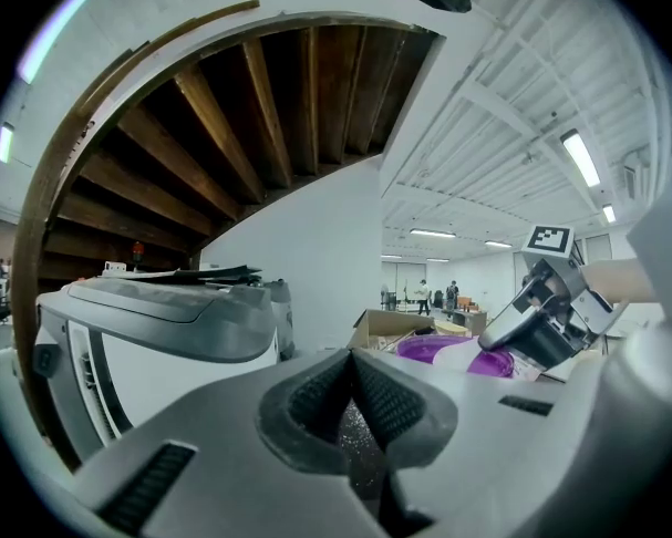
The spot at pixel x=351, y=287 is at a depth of 1.5 m.
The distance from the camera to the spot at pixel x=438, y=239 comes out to 3.7 m.
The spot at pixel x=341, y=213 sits 1.5 m from the camera.
